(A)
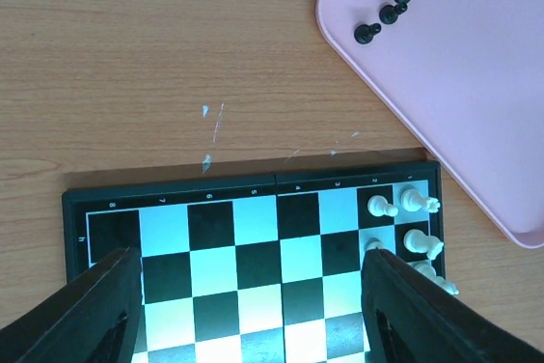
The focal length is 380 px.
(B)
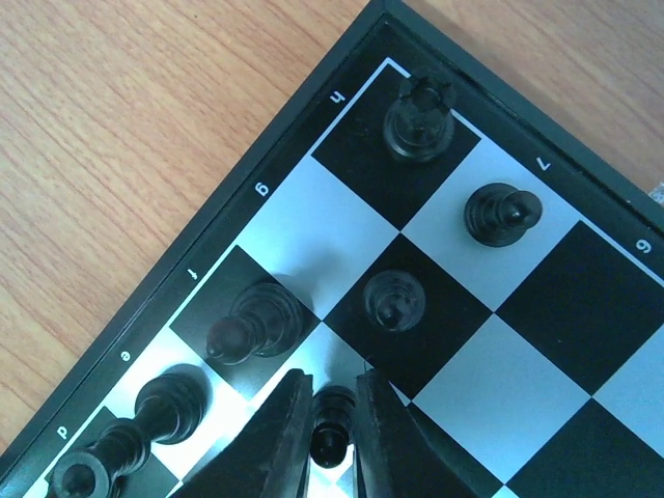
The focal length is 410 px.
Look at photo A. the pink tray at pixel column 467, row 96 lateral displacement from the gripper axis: Right: 7.4 inches.
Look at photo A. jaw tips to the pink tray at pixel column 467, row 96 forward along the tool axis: 9.6 inches.
